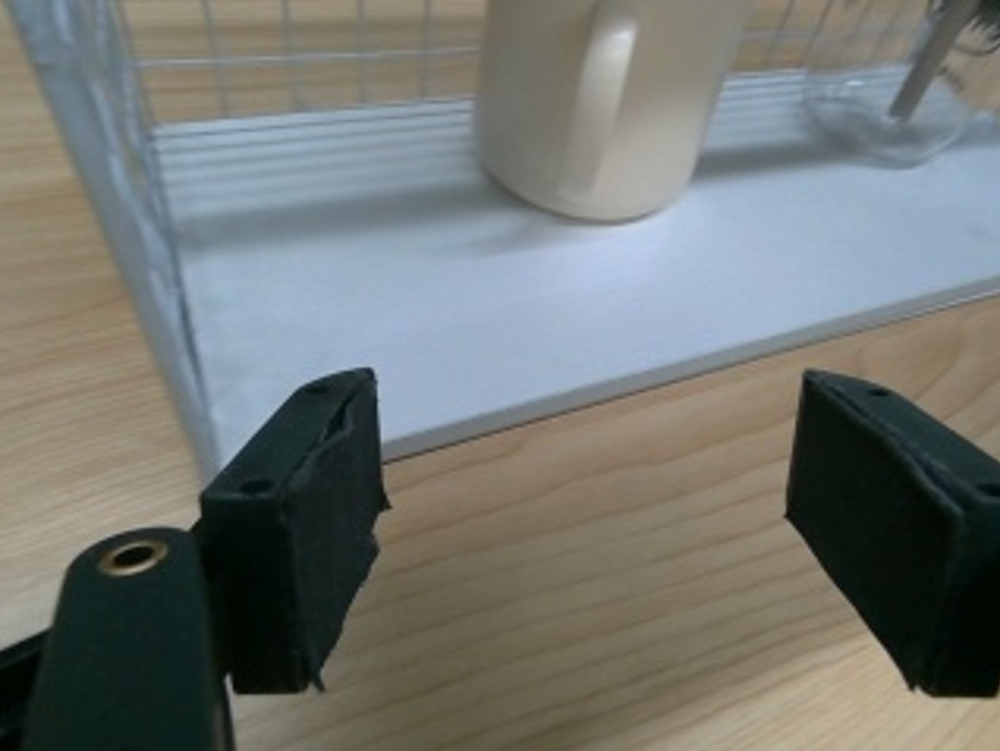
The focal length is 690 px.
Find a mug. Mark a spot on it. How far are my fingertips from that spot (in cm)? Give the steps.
Where the fingertips would meet: at (577, 422), depth ≈ 11.4 cm
Mug: at (605, 70), depth ≈ 16.9 cm
Ahead = object depth - fingertip depth = 16.9 - 11.4 = 5.5 cm
Right of the fingertips ≈ 1.2 cm
Down from the fingertips ≈ -8.4 cm
Straight-line distance = √(ahead² + right² + down²) = √(5.5² + 1.2² + (-8.4)²) = 10.1 cm
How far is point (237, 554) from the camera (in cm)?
7.0
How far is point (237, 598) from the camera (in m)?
0.071
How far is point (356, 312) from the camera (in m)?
0.200
